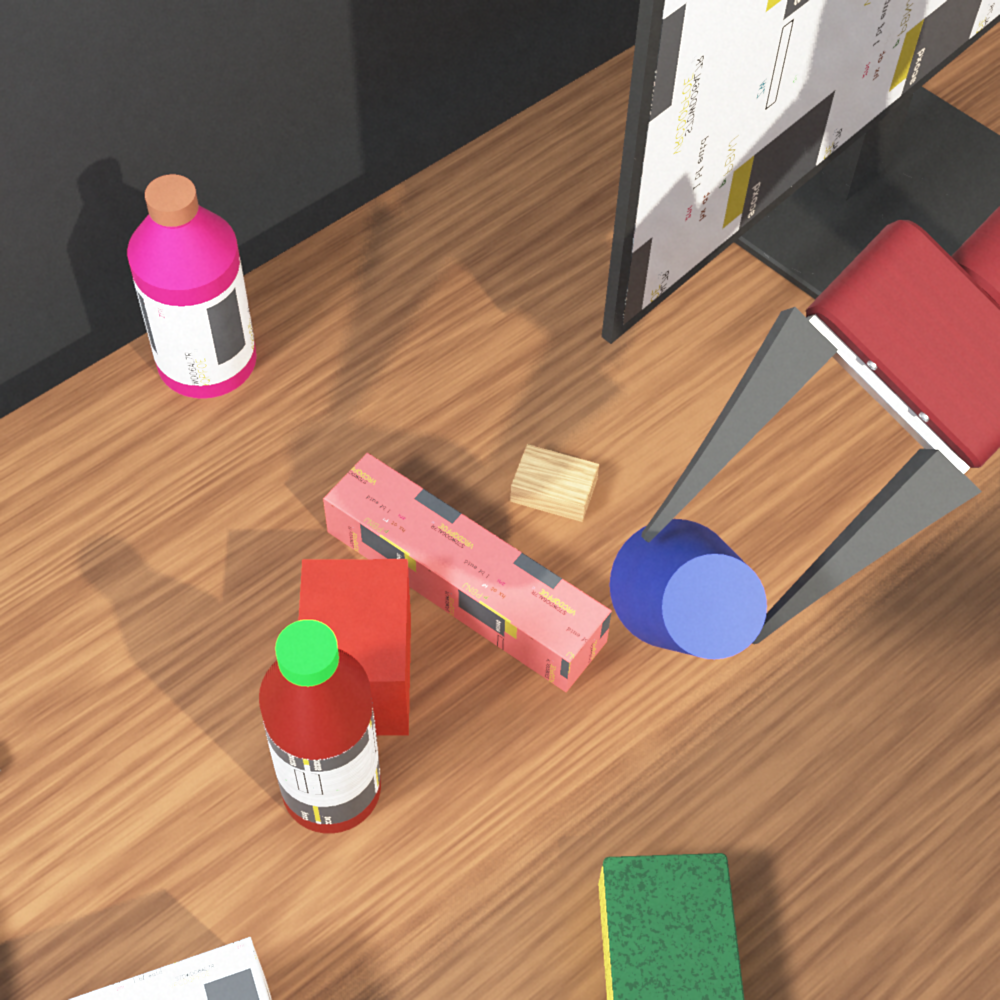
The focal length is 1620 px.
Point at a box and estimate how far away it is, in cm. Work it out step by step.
Position in the image: (469, 571)
Endpoints: (337, 484), (595, 655)
Size in the image = √((595 - 337)² + (655 - 484)²) = 310 px
Real size ≈ 19.1 cm
Depth = focal length · real size / size in the image = 1620 · 19.1 / 310 = 99.8 cm
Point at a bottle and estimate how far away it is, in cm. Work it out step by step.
Position in the image: (321, 730)
Endpoints: (266, 733), (373, 719)
Size in the image = √((373 - 266)² + (733 - 719)²) = 108 px
Real size ≈ 5.5 cm
Depth = focal length · real size / size in the image = 1620 · 5.5 / 108 = 82.5 cm
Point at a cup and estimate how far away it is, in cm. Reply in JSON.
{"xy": [687, 592], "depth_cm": 70.4}
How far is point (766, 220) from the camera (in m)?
1.170
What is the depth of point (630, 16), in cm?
136.2
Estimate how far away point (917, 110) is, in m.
1.232
